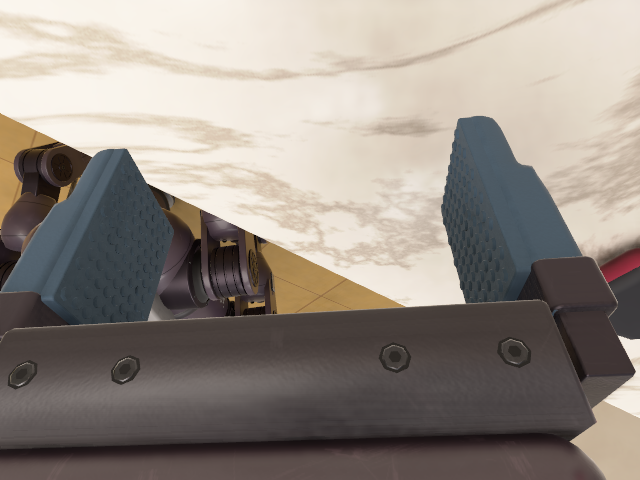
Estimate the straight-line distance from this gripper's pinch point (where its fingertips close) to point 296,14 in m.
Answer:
0.122

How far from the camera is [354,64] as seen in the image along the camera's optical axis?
0.225m

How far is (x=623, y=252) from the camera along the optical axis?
0.356 metres

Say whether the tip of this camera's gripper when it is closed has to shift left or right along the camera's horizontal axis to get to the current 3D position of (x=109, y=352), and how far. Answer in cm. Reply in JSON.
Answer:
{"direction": "left", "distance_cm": 2.8}

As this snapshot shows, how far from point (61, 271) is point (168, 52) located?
0.560ft

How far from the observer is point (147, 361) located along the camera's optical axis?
0.066 meters

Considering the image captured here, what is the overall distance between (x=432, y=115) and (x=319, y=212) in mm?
111

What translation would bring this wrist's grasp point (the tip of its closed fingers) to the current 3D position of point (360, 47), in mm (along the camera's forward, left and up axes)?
(88, -29, 85)

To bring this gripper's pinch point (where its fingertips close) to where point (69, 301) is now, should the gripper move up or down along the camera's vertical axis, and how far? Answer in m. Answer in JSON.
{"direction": "down", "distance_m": 0.032}

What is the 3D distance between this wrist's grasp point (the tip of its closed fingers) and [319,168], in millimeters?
156

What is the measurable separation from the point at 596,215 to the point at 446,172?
5.37 inches

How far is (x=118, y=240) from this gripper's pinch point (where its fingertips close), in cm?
5.5

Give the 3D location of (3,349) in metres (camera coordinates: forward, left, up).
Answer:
(0.071, 0.055, -0.019)

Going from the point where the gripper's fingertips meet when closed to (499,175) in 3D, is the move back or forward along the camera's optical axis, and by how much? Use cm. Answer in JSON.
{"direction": "back", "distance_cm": 3.5}

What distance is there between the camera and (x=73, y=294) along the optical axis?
92mm

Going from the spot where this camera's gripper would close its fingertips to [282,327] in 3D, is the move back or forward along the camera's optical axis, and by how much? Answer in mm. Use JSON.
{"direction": "back", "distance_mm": 62}

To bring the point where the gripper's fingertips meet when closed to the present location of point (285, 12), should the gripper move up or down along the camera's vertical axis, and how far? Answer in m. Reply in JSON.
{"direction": "up", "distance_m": 0.096}

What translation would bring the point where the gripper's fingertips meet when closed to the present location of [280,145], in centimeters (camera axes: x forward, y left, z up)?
(13.7, 1.9, 4.4)

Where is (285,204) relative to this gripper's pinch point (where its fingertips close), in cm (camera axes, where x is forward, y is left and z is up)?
(18.0, 1.9, 0.8)

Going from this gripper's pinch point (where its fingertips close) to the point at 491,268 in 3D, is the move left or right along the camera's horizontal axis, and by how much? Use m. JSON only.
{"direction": "right", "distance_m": 0.047}
